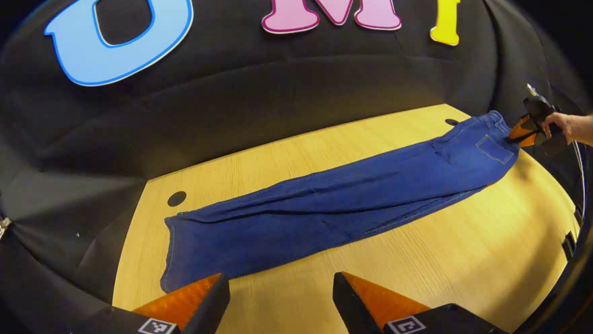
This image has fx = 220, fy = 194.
Range to the surface at x=325, y=186? Give it in meters. Answer in JSON. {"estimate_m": 0.419}
How far is the wooden table @ x=455, y=250 from where the picture was taken? Give it in meters. Answer in JSON. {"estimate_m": 0.247}
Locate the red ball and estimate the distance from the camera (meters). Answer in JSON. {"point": null, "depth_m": null}
Looking at this photo, what's the depth of the surface at x=117, y=91? Give it in meters. Answer in JSON. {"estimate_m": 0.292}
